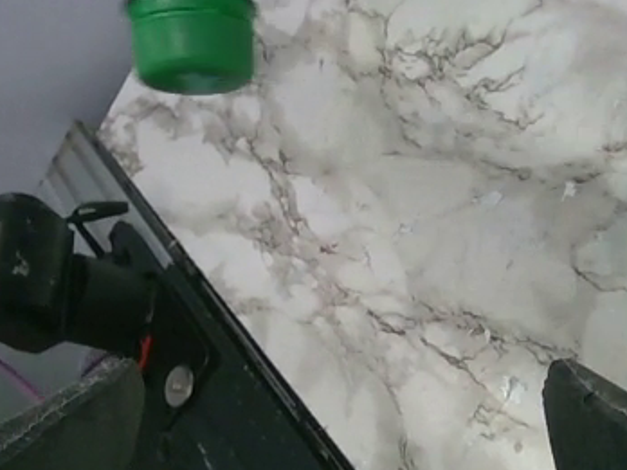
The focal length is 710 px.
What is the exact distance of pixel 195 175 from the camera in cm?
55.5

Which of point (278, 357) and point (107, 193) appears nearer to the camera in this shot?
point (278, 357)

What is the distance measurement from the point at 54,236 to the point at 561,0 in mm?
330

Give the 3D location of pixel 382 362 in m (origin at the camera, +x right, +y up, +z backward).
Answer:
(0.037, -0.067, -0.366)

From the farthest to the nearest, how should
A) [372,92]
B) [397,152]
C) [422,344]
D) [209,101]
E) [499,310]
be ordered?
[209,101] > [372,92] > [397,152] > [422,344] > [499,310]

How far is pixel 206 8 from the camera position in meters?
0.173

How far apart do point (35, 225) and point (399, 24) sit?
25.7 cm

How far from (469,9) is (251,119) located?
18.6 centimetres

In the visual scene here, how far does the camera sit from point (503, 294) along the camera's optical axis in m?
0.327

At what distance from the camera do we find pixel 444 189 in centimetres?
37.2

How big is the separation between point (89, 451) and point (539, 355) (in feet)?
0.751

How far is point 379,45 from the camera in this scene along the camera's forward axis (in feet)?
1.464

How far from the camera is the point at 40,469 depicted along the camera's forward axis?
0.345 feet

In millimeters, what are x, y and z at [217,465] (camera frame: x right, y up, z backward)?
(-59, -143, -432)

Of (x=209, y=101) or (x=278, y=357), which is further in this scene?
(x=209, y=101)

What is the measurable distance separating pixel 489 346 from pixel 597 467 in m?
0.217

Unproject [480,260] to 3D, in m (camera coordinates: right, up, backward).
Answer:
(0.082, -0.012, -0.342)

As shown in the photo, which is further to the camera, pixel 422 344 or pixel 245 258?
pixel 245 258

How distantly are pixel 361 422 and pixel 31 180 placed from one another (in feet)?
1.739

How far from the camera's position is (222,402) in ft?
1.475

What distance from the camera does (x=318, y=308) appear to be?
41.4cm

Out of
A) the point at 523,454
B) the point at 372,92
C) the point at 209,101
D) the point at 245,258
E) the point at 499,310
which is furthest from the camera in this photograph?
the point at 209,101

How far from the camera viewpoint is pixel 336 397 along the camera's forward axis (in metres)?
0.383
